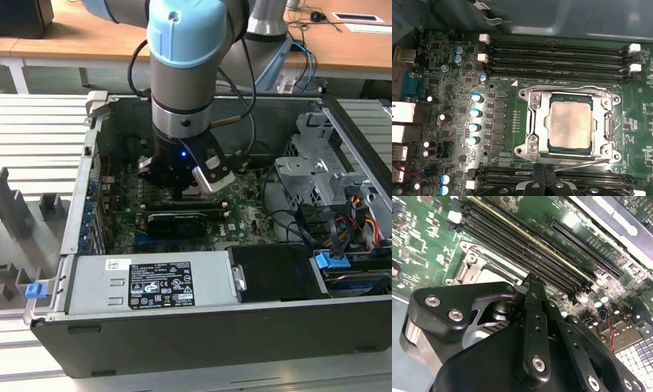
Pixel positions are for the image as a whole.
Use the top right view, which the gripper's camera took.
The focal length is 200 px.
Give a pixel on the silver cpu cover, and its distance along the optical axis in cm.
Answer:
(536,124), 18.7 cm

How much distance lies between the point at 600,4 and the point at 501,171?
6.53 inches

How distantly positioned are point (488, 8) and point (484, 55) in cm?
4.1

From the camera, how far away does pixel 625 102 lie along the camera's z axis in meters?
0.193

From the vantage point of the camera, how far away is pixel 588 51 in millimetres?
198

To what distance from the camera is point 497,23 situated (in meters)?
0.191

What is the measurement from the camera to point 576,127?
0.599 feet

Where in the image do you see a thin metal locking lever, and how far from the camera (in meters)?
[581, 165], 0.183 meters

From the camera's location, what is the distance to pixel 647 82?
196 mm

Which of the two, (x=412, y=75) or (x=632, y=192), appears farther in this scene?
(x=412, y=75)

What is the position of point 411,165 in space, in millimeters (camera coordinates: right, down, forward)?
(-103, 63, 185)

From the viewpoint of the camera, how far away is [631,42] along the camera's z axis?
0.203 m

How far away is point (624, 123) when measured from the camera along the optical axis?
7.48 inches

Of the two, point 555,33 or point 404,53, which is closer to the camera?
point 404,53

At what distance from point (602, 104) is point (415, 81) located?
18.3 centimetres

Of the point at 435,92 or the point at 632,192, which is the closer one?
the point at 632,192

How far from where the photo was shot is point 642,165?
0.183 metres

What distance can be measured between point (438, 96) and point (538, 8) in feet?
0.416

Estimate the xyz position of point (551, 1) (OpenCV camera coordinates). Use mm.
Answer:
(23, -78, 157)
